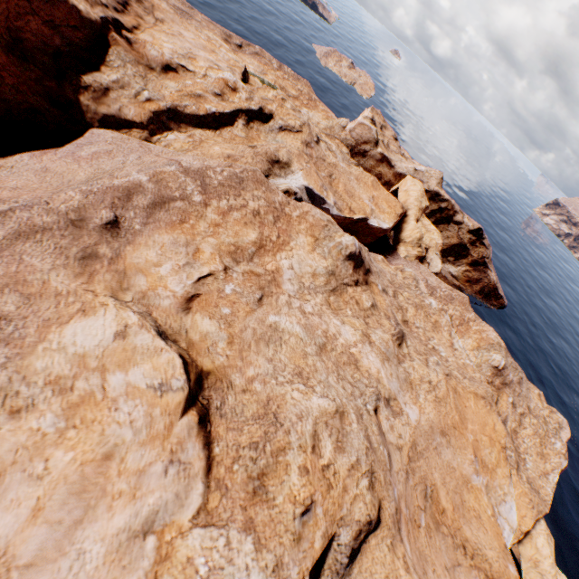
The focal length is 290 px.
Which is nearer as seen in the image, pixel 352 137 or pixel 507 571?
pixel 507 571

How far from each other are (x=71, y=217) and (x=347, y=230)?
3178 cm

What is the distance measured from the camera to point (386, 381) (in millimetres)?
21188

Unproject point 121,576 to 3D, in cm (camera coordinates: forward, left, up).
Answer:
(987, 572, -979)

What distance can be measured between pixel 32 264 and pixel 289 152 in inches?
1014

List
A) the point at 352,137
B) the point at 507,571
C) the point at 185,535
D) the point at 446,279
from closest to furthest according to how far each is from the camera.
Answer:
the point at 185,535 < the point at 507,571 < the point at 352,137 < the point at 446,279

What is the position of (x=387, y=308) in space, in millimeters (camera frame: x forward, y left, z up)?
(28453, -9647, -1912)

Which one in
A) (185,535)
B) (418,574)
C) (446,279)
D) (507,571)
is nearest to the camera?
(185,535)

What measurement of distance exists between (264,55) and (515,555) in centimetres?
8219

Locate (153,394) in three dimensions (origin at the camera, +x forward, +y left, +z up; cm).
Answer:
(1291, 607, -470)

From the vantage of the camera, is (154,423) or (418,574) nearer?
(154,423)

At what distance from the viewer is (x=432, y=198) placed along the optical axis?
58406 millimetres

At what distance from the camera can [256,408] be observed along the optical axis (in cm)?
1510

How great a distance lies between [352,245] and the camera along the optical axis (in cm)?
2617

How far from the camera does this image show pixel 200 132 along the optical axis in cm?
3030

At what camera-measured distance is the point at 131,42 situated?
96.9ft

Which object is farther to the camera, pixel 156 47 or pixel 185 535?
pixel 156 47

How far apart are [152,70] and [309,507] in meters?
40.3

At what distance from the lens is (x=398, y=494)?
16.4 m

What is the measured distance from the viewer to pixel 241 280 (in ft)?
67.6

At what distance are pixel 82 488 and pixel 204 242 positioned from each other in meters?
14.2

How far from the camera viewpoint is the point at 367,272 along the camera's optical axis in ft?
94.8

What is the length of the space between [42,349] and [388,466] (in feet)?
59.8
